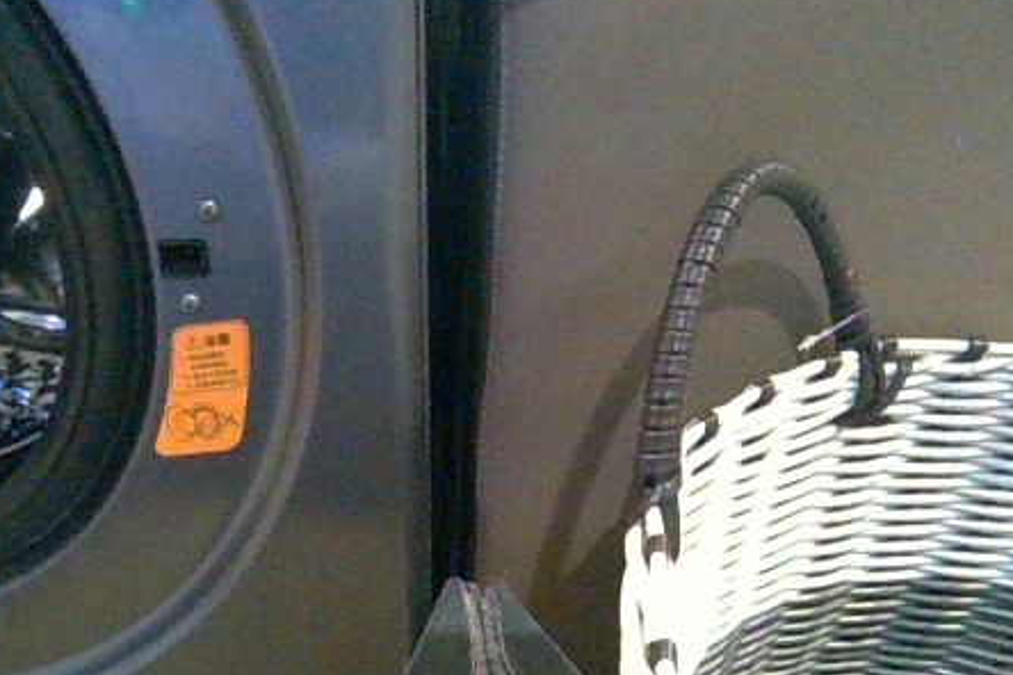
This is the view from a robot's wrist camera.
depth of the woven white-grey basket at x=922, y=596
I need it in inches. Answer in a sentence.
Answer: In this image, the depth of the woven white-grey basket at x=922, y=596 is roughly 15.5 inches.
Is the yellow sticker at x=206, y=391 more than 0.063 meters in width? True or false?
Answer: False
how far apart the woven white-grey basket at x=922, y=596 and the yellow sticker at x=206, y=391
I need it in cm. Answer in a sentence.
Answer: The woven white-grey basket at x=922, y=596 and the yellow sticker at x=206, y=391 sit about 31.9 centimeters from each other.
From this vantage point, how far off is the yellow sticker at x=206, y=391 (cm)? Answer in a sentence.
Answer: The estimated depth of the yellow sticker at x=206, y=391 from the camera is 35.7 centimeters.
